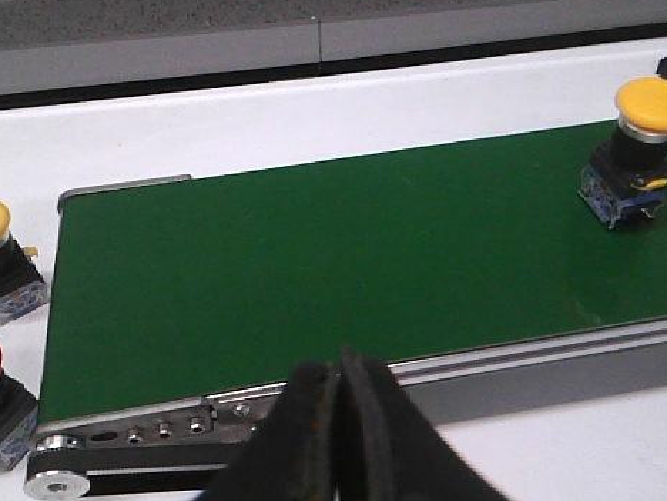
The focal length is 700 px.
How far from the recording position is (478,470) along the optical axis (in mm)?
378

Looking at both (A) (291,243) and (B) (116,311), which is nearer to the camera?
(B) (116,311)

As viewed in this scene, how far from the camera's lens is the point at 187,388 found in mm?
332

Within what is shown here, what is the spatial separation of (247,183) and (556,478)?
24.0cm

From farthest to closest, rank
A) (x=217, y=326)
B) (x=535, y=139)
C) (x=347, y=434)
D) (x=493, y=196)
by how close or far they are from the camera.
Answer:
1. (x=535, y=139)
2. (x=493, y=196)
3. (x=217, y=326)
4. (x=347, y=434)

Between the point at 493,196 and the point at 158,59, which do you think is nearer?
the point at 493,196

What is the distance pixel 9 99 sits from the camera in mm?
584

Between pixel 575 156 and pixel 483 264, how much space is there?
11.0 cm

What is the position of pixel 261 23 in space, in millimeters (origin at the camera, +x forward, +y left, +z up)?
(564, 58, 182)

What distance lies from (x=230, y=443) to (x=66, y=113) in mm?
358

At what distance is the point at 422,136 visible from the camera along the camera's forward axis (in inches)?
21.90

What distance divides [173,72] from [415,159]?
0.846ft

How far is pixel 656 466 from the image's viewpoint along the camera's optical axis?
0.377m

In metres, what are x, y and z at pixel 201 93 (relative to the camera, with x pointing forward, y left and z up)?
(0.594, 0.111, 0.132)

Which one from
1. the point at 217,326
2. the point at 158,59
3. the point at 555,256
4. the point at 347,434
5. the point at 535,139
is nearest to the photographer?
the point at 347,434

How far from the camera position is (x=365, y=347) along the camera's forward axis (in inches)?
13.62

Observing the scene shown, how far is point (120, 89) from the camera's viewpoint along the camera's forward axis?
59.3 centimetres

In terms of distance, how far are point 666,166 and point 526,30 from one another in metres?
0.288

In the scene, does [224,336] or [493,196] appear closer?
[224,336]

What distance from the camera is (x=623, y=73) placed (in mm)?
604

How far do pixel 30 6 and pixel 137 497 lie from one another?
36.4 cm

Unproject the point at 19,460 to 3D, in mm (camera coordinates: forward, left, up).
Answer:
(384, 170, -113)

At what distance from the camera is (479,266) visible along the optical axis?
1.239 feet
